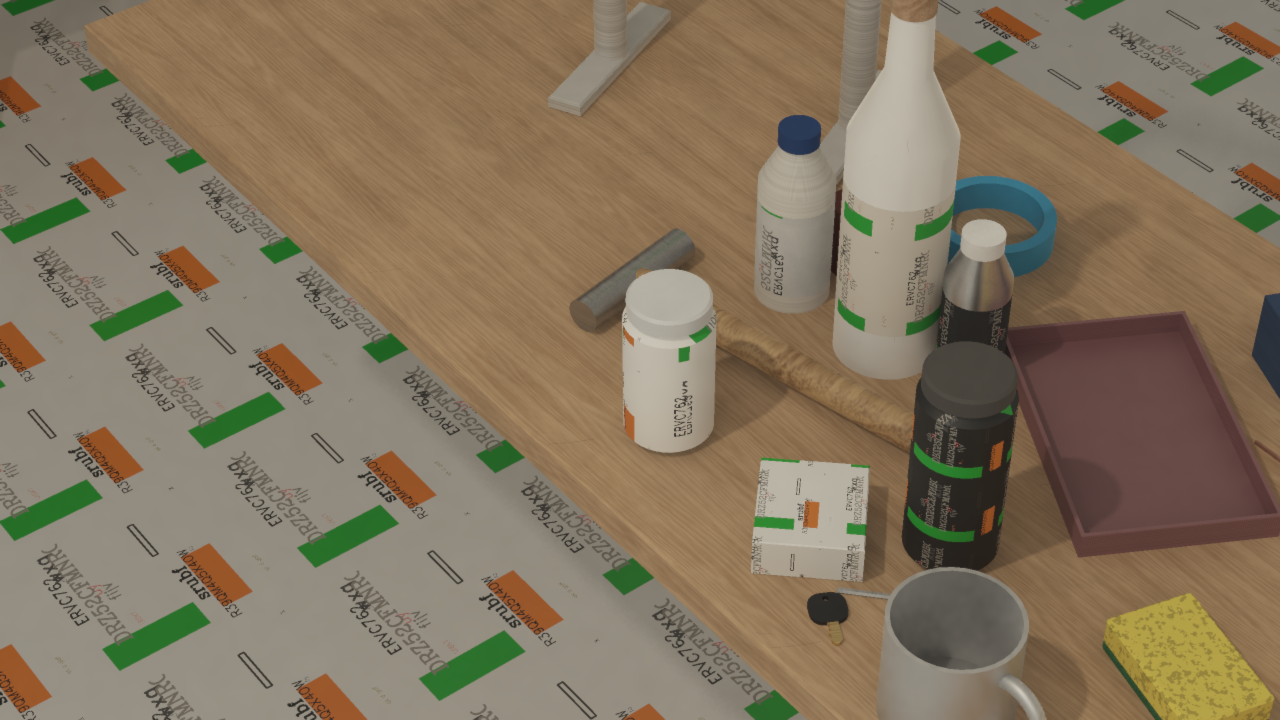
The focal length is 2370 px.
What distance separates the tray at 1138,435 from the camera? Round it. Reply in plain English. It's about 1.6 m away.
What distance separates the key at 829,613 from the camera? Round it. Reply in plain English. It's about 1.5 m away.
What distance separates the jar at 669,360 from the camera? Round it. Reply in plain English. It's about 1.6 m away.
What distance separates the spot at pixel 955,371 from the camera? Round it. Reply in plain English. It's about 1.5 m away.
